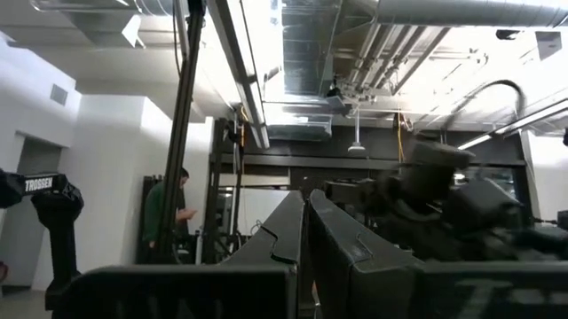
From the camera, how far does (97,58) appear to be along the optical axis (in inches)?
158.39

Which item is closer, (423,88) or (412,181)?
(412,181)

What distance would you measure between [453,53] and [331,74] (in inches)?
59.87

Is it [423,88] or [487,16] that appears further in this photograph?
[423,88]

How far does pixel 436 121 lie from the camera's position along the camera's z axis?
16.745 ft

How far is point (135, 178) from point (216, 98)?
1.78 meters

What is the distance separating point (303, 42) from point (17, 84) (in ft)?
12.31

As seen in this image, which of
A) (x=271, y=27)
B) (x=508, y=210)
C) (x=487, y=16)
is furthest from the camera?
(x=271, y=27)

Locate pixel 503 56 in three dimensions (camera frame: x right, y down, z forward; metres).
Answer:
(2.747, -1.284, 3.554)

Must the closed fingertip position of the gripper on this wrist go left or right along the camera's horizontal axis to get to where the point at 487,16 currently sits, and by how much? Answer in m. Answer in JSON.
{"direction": "right", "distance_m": 1.684}

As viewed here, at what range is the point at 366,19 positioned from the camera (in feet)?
9.50

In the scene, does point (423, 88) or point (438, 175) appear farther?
point (423, 88)

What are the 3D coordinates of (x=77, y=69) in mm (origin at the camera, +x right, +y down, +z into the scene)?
(-3053, -1350, 4291)

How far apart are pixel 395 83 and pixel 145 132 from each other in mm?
3958

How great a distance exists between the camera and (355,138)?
5563 mm

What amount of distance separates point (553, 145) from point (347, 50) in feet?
13.55

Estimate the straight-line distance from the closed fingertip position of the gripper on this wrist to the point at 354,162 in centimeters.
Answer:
556.6

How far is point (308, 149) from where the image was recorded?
18.349ft

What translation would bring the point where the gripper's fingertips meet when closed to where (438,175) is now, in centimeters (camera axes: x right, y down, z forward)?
(16.2, -0.2, 20.8)

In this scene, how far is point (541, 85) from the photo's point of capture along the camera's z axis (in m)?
4.01

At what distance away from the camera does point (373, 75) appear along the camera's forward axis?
4.04m

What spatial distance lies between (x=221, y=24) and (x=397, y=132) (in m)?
4.03

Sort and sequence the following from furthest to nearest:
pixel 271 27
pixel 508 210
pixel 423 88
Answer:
pixel 423 88, pixel 271 27, pixel 508 210

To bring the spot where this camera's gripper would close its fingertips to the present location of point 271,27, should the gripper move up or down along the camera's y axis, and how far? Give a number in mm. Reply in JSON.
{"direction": "up", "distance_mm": 1499}

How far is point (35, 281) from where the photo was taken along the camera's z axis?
12.912 ft

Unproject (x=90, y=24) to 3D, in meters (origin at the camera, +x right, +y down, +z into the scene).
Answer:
(-2.074, -1.473, 3.117)

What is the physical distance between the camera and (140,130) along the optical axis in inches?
180.79
